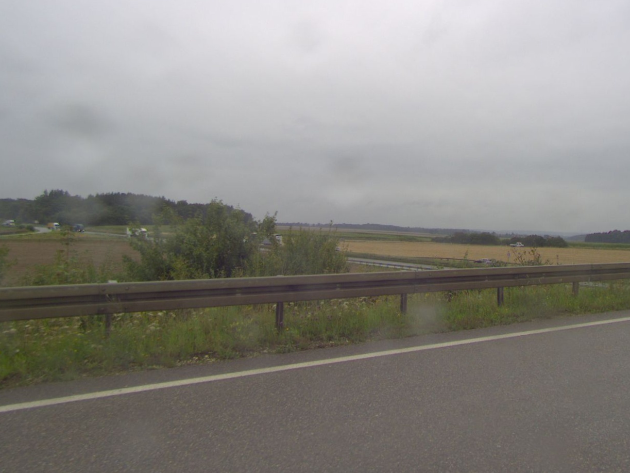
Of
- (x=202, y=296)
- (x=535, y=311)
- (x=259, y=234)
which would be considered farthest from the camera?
(x=259, y=234)

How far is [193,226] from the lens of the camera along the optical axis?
38.0 feet

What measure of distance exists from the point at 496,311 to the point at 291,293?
3.48 meters

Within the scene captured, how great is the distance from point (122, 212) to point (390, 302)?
711cm

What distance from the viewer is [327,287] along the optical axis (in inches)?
251

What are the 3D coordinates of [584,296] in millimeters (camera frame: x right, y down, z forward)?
(4939, 1060, 9186)

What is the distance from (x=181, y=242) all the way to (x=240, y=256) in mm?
1440

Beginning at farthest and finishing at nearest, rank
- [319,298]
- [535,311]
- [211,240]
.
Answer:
[211,240] → [535,311] → [319,298]

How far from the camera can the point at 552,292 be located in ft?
27.3

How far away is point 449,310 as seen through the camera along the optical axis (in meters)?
7.50

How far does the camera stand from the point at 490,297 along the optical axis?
8.31 m

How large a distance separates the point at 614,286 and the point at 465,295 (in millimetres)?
3900

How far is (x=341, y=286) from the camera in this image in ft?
21.2

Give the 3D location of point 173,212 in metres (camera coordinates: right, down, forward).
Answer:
(-3.32, -0.54, 12.02)

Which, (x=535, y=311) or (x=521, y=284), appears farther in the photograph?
(x=521, y=284)

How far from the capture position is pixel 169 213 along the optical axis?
38.1ft

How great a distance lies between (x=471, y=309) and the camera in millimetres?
7808

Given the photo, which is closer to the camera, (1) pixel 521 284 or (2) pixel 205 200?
(1) pixel 521 284

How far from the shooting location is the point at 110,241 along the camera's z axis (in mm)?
9948

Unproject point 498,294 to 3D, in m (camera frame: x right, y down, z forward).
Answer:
(3.07, 0.93, 8.41)

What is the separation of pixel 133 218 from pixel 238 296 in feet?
22.9

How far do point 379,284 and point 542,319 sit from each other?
2.56 m

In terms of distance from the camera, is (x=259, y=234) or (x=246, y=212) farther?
(x=246, y=212)
